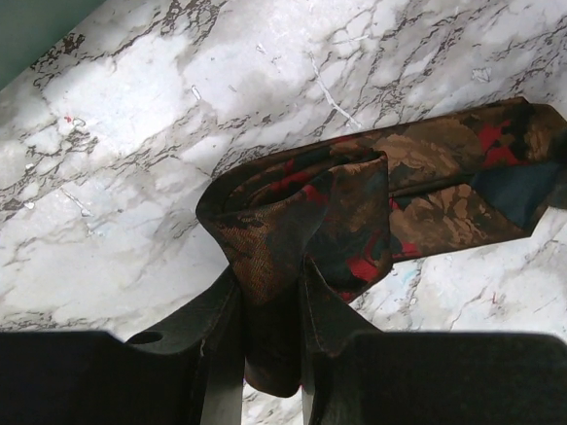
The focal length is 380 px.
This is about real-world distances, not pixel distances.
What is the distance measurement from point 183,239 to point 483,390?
17.2 cm

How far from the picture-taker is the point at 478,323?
23.7 cm

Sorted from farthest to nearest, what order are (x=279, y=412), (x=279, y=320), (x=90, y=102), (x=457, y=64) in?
(x=279, y=412) → (x=457, y=64) → (x=90, y=102) → (x=279, y=320)

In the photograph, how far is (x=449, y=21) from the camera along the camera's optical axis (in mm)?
188

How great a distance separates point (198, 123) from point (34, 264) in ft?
0.330

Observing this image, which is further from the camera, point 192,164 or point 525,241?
point 525,241

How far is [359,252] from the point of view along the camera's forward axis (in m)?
0.168

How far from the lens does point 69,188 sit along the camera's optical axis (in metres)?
0.173

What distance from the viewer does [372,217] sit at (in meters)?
0.167

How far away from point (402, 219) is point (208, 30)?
5.14 inches

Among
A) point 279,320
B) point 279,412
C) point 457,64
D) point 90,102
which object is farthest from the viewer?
point 279,412

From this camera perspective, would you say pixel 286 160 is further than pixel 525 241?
No

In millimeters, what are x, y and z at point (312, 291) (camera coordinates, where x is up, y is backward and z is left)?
(-22, -106, -8)

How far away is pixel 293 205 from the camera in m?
0.128

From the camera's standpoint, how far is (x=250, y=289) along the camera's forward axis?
120mm

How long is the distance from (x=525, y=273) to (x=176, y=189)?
0.709 ft

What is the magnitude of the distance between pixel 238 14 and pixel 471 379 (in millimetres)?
176

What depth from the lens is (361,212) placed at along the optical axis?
163mm

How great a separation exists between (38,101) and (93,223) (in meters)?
0.057

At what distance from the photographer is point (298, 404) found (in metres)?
0.225

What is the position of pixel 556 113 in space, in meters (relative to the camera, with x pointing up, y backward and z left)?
(0.054, -0.201, -0.147)

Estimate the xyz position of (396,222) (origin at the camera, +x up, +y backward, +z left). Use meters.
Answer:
(-0.005, -0.199, -0.059)
